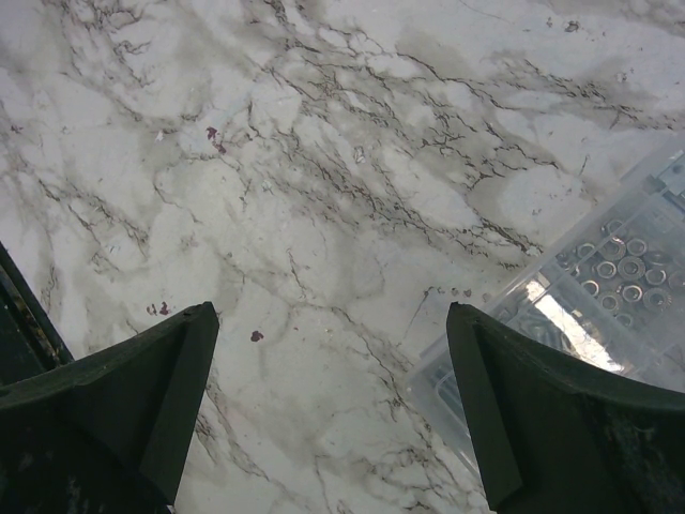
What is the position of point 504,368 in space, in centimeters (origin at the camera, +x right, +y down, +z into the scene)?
(3.6, 2.5, 9.6)

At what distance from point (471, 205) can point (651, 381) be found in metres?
0.14

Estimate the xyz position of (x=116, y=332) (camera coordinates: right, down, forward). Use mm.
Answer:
(-180, 57, 326)

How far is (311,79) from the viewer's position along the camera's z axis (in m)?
0.29

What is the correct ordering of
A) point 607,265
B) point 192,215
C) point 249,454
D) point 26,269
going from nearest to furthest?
point 607,265
point 249,454
point 192,215
point 26,269

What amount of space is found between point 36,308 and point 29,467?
0.36 m

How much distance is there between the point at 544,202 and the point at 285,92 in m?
0.19

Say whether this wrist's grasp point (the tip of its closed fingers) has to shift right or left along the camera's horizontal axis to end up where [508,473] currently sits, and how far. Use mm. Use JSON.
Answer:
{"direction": "right", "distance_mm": 43}

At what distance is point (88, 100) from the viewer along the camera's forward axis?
0.34 m

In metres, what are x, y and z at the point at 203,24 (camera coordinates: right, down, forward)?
(-0.107, -0.179, 0.315)

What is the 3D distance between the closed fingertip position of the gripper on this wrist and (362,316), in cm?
12.5

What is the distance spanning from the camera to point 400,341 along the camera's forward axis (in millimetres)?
265

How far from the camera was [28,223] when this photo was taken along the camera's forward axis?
35.6cm

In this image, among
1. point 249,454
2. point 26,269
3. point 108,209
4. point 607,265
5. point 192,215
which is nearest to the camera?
point 607,265

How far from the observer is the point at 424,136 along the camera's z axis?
266 millimetres

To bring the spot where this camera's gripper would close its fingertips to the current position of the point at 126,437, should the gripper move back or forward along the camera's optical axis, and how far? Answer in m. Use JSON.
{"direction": "back", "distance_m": 0.059}

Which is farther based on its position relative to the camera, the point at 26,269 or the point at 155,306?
the point at 26,269

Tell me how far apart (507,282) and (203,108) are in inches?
9.70

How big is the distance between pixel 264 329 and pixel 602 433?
250 millimetres

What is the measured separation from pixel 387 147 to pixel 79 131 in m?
0.26

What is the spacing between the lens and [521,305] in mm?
227

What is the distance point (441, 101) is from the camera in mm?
263

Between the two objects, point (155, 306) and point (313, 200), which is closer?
point (313, 200)

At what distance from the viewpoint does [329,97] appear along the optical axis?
0.28 meters

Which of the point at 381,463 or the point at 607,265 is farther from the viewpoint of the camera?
the point at 381,463

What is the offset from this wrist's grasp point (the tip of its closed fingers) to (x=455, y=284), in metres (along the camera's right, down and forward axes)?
(0.073, -0.005, 0.108)

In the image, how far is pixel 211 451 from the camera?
0.980ft
